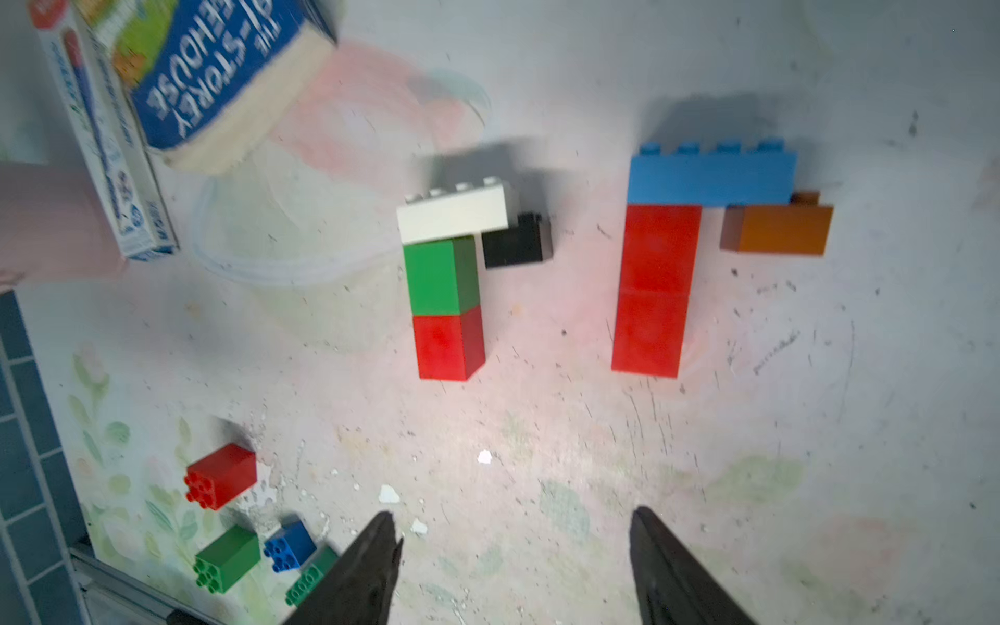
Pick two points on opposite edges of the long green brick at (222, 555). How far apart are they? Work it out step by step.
Real size ≈ 4.2 cm
Edge pixels: (211, 543), (241, 576)
Apparent size = √((241 - 211)² + (576 - 543)²) = 45 px
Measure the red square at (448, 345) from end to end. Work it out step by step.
Real size ≈ 4.3 cm
Edge pixels: (416, 349), (483, 342)
Apparent size = √((483 - 416)² + (349 - 342)²) = 67 px
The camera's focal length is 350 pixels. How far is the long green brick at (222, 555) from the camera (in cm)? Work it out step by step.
Distance from the camera = focal length × real size / apparent size = 350 × 4.2 / 45 = 32.7 cm
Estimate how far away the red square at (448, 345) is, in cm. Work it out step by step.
Distance from the camera = focal length × real size / apparent size = 350 × 4.3 / 67 = 22.5 cm
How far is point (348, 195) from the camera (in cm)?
24.6
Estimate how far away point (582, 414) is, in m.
0.231
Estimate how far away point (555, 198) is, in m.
0.207
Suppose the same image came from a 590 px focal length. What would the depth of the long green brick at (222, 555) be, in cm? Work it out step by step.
Distance from the camera = focal length × real size / apparent size = 590 × 4.2 / 45 = 55.1 cm
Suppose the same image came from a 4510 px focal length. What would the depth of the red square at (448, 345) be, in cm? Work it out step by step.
Distance from the camera = focal length × real size / apparent size = 4510 × 4.3 / 67 = 289.4 cm
